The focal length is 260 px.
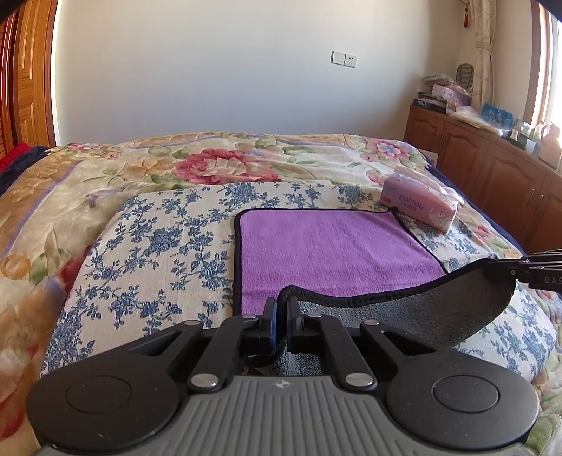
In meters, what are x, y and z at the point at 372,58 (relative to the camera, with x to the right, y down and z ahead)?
(0.591, -1.228, 1.341)

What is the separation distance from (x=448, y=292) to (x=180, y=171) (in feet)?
1.992

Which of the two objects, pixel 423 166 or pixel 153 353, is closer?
pixel 153 353

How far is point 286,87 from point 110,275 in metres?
1.533

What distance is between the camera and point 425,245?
39.4 centimetres

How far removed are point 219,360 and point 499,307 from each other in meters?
0.262

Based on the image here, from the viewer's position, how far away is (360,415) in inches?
1.84

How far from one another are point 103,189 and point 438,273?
66.8 cm

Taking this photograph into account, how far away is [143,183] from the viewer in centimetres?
50.8

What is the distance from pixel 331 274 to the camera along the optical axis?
11.92 inches

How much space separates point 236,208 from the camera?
42.6cm

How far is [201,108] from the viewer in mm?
1380

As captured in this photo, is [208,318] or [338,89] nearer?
[208,318]

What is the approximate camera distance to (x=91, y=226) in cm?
37.1

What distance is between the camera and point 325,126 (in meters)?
1.603

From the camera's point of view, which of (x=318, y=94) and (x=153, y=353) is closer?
(x=153, y=353)

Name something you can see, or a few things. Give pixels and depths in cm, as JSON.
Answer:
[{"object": "switch plate", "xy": [343, 59], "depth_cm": 133.2}, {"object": "towel", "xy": [334, 253], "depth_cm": 33.9}, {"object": "wooden cabinet", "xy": [485, 165], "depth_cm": 104.0}, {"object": "blue-flowered cloth", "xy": [158, 246], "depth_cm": 32.1}, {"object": "bedspread", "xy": [218, 165], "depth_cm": 64.5}]

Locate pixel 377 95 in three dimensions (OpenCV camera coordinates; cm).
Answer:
(64.2, -101.5, 151.2)
